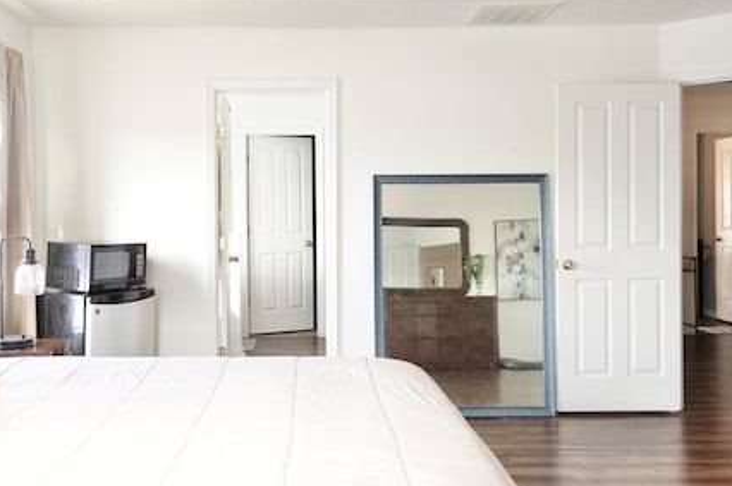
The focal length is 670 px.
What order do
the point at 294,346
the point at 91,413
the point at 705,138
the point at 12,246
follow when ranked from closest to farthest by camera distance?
1. the point at 91,413
2. the point at 12,246
3. the point at 294,346
4. the point at 705,138

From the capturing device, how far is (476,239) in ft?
14.4

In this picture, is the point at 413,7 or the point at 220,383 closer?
the point at 220,383

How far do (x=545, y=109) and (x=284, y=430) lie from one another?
315 cm

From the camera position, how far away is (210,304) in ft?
13.4

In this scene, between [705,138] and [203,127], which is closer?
[203,127]

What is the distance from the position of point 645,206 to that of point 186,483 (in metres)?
3.69

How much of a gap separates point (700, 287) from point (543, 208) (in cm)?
462

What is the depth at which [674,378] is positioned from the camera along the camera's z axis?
4341 millimetres

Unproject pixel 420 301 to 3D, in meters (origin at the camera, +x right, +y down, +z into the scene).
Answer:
(0.33, 0.37, 4.33)

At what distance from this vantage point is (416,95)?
416 centimetres

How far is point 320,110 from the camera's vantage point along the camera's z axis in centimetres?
636

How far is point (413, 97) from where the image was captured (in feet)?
13.6

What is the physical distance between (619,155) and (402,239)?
1.41 metres

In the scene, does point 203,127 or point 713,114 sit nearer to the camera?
point 203,127

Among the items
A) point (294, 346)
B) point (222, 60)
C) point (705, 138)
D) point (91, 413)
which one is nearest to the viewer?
point (91, 413)

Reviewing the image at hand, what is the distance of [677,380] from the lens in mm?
4348

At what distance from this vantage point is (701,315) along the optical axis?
26.4 feet

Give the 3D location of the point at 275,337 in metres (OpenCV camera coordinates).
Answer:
(-0.88, 0.92, 6.50)

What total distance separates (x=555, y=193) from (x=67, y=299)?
9.64 feet

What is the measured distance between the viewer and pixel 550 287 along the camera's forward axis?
4304 millimetres

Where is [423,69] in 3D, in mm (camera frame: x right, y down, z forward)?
(349, -1072, 4160)

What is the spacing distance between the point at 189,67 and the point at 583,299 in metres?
2.81
